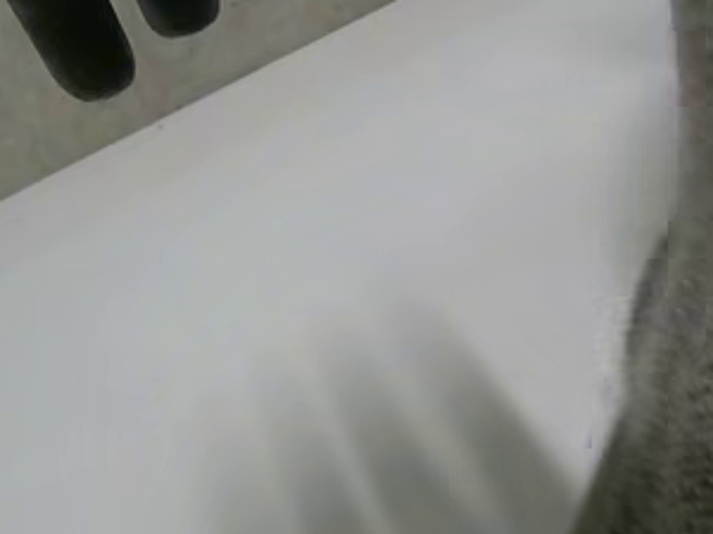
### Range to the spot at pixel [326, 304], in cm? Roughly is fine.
36 cm.

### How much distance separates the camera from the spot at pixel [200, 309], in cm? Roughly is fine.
40 cm.

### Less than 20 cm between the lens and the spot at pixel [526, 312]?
No.

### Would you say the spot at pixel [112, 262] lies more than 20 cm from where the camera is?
Yes.

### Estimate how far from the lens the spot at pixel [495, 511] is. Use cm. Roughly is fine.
23 cm.

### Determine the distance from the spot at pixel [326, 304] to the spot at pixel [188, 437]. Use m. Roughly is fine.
0.07 m.

